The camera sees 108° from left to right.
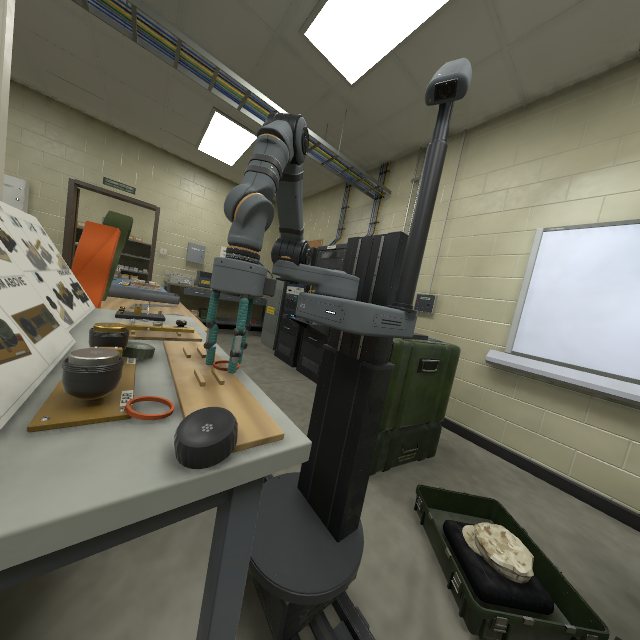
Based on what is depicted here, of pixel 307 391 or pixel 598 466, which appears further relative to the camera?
pixel 307 391

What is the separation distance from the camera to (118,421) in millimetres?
264

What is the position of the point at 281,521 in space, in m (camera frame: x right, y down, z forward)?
(-0.136, 0.709, 0.810)

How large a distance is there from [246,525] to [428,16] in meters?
2.776

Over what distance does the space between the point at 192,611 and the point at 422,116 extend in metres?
3.745

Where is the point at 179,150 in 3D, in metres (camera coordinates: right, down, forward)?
(-2.395, -2.889, 3.923)

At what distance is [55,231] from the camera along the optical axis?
341.8 cm

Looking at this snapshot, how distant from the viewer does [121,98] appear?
2.940 metres

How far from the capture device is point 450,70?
22.44 inches

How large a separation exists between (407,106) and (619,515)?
3655 mm

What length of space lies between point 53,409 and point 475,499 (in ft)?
5.860

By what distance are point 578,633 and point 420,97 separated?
3449 mm

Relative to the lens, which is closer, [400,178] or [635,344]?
[635,344]

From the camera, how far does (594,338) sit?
5.273 feet

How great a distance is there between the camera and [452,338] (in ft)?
7.747

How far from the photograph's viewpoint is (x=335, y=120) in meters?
2.646

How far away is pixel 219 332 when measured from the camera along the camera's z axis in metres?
4.736

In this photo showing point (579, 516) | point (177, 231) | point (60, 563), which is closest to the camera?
point (60, 563)

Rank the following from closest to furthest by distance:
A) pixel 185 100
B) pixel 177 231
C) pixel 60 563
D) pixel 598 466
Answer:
pixel 60 563 → pixel 598 466 → pixel 185 100 → pixel 177 231

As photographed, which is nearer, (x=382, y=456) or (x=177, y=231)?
(x=382, y=456)

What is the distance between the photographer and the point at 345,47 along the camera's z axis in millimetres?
1851

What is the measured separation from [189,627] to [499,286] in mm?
2753

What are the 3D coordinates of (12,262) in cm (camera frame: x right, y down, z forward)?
(-51.9, -9.7, 38.8)
